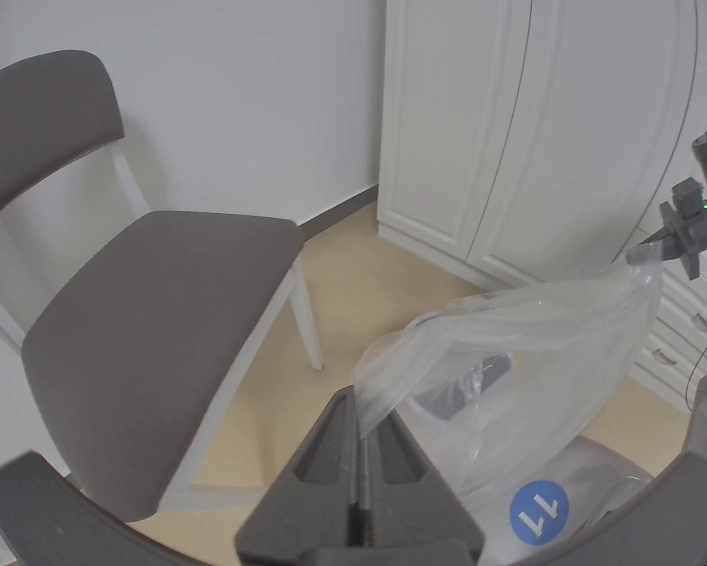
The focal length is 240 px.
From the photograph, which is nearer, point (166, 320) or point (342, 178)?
point (166, 320)

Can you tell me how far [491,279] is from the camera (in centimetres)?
76.2

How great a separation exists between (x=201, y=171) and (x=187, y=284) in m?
0.479

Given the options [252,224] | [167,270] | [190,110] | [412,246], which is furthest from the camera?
[412,246]

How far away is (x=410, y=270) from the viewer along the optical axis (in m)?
0.886

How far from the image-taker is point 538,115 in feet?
1.273

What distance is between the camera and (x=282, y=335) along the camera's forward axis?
0.698 m

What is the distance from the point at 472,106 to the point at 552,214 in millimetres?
355

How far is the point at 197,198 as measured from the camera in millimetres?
573

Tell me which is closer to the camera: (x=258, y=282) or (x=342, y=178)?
(x=258, y=282)

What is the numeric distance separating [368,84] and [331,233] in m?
0.659

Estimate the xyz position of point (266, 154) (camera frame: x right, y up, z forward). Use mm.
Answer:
(-277, 401, 662)

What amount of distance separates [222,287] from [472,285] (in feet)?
2.725

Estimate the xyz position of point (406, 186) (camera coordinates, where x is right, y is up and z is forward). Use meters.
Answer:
(0.185, 0.337, 0.782)

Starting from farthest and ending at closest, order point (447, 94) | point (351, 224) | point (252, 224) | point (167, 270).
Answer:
point (351, 224)
point (447, 94)
point (252, 224)
point (167, 270)

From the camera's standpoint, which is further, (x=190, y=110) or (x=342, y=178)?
(x=342, y=178)

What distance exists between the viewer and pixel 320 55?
566 mm

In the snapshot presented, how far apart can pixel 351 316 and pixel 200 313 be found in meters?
0.557

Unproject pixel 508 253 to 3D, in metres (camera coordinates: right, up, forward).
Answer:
(0.483, 0.087, 0.656)

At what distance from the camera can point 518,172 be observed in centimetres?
50.7

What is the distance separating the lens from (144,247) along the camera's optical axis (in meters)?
0.293

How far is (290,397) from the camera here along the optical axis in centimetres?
57.2

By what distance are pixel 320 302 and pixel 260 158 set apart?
50.0 cm
